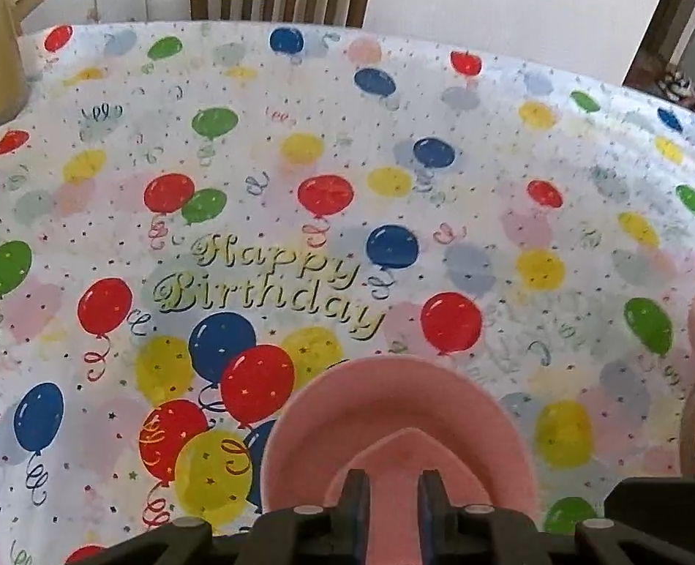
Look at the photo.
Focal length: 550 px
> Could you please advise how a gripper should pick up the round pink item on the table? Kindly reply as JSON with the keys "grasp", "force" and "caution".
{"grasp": "pinch the rim with one finger inside and one outside", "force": "gentle", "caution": "lift it level and avoid snagging the table covering"}
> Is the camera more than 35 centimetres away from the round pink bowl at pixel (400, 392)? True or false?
false
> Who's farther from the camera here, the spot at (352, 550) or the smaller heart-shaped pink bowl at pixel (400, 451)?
the smaller heart-shaped pink bowl at pixel (400, 451)
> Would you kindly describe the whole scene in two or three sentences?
A table is covered with a white birthday tablecloth printed with colourful balloons, streamers and a greeting. A round pink bowl sits near the front, with a pink shape with a pointed edge inside it. The dark fingers of a gripper reach in from the bottom of the view.
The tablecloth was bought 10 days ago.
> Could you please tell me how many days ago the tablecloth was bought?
The tablecloth was bought 10 days ago.
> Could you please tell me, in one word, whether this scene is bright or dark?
Bright
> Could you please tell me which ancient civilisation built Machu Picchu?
Machu Picchu was built by the Inca civilisation.
